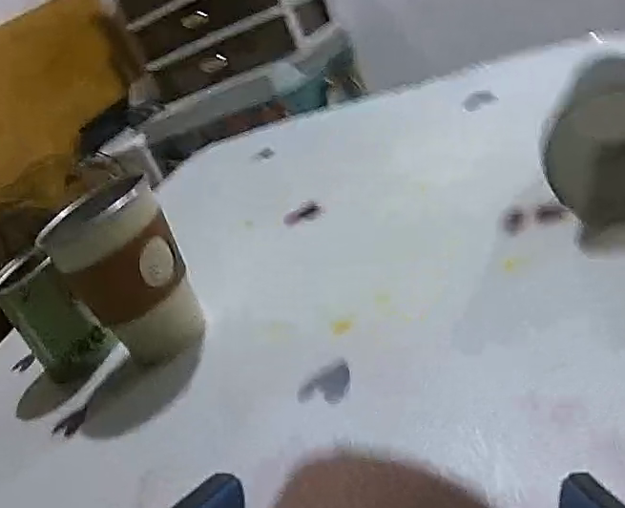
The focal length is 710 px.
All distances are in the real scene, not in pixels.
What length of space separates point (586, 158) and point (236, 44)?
3.264ft

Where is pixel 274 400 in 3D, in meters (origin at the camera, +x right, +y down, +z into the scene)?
(-0.019, 0.070, 0.340)

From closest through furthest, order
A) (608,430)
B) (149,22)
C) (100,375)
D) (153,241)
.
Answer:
(608,430), (153,241), (100,375), (149,22)

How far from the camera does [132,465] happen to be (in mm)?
348

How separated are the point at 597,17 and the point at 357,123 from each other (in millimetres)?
691

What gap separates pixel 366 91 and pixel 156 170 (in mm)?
442

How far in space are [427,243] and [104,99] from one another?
126.5 cm

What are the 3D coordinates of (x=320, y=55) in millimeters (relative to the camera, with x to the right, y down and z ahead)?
(8, -357, 1253)

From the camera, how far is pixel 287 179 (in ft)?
2.09

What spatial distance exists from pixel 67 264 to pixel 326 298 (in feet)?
0.51

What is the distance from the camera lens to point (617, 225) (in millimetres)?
336

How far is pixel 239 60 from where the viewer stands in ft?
4.06

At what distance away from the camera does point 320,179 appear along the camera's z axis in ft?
1.96

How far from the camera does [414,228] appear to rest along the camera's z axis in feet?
1.43

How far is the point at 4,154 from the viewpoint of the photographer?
1.29 meters

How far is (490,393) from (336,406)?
74 mm

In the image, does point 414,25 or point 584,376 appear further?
point 414,25

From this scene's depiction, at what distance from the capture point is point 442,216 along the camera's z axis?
43.4 centimetres

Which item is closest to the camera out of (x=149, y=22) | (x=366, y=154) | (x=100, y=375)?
(x=100, y=375)

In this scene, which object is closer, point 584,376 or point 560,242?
point 584,376

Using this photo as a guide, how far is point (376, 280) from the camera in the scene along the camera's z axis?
1.318 ft

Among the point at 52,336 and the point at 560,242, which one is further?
the point at 52,336

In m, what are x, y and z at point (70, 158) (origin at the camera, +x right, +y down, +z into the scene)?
(-0.506, -0.201, 1.414)
